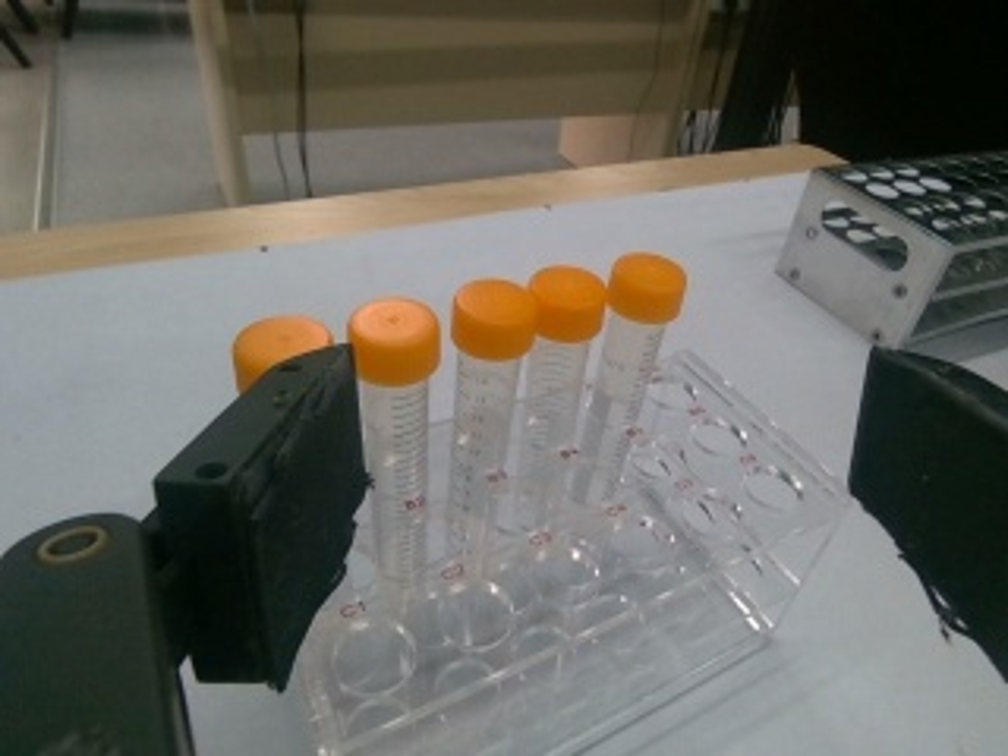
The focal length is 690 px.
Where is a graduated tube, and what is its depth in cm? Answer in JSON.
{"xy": [647, 281], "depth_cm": 18.3}
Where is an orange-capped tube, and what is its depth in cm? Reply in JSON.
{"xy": [281, 338], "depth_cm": 13.7}
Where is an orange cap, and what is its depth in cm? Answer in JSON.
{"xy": [392, 322], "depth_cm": 15.2}
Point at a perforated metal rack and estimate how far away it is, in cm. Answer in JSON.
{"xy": [940, 244], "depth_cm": 35.2}
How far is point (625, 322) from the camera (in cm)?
18.9
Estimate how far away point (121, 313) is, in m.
0.346
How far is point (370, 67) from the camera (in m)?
1.472
